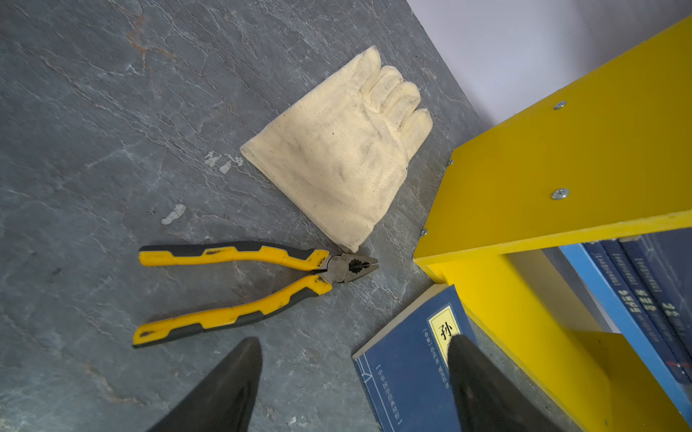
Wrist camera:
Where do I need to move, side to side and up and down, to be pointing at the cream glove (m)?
0.012 m to the left, 0.029 m up
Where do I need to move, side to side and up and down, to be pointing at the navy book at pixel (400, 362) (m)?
0.047 m to the right, 0.125 m down
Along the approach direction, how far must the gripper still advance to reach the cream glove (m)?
Around 0.189 m
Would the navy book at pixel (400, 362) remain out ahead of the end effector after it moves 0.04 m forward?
Yes
